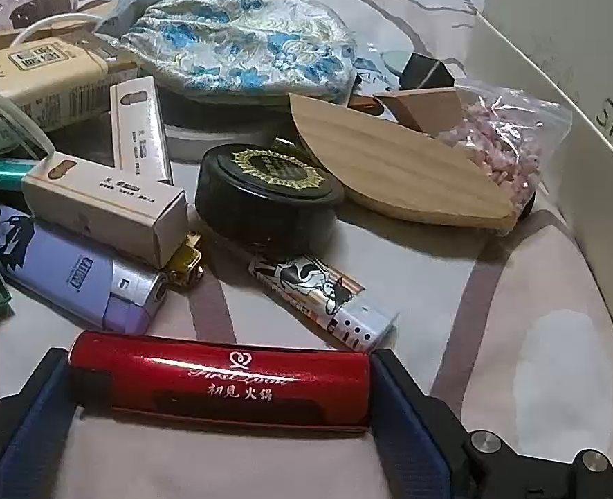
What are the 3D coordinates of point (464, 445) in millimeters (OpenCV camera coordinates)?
(34, 40, 78)

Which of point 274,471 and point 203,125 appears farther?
point 203,125

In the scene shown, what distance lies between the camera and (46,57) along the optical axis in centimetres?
14.2

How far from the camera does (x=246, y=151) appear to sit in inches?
5.75

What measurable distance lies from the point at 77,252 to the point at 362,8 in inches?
13.73

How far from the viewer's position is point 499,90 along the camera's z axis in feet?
0.565

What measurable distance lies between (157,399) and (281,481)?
0.037 m

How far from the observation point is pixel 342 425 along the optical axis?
0.343 feet

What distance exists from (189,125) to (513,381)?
6.18 inches

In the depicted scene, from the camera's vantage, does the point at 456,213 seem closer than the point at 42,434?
No

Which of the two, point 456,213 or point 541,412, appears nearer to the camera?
point 541,412

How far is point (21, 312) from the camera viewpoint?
0.367 feet

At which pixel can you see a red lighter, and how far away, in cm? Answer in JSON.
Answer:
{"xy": [222, 382], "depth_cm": 10.0}

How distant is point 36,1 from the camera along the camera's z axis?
0.754ft

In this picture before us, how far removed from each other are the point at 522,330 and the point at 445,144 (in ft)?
0.249

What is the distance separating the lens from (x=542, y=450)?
10.3 centimetres

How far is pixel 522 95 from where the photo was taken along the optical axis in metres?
0.170

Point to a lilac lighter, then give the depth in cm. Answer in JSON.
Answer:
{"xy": [80, 278], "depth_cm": 11.6}

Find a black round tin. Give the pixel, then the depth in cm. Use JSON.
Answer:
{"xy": [267, 181], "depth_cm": 12.9}

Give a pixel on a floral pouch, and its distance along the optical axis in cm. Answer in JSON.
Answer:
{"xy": [246, 50], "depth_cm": 17.4}

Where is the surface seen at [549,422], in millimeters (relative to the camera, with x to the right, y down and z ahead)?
(78, 52, 110)
